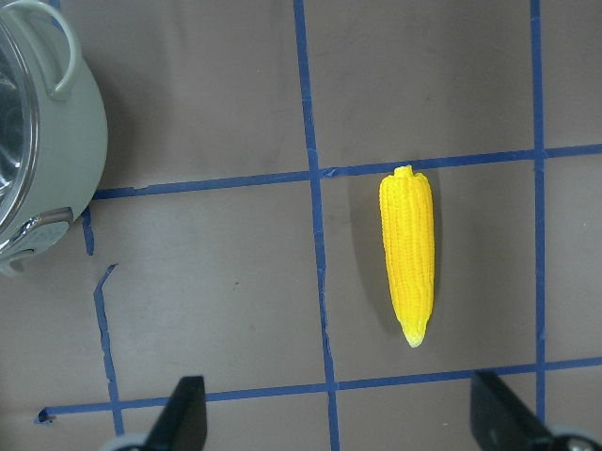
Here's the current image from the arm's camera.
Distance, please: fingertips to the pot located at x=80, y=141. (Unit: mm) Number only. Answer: 316
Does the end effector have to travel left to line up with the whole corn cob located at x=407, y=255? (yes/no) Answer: no
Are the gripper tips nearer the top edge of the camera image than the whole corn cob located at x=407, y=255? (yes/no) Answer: no
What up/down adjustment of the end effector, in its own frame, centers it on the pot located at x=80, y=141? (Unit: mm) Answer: up by 108
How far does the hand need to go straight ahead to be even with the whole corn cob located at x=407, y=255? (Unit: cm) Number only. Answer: 26.8
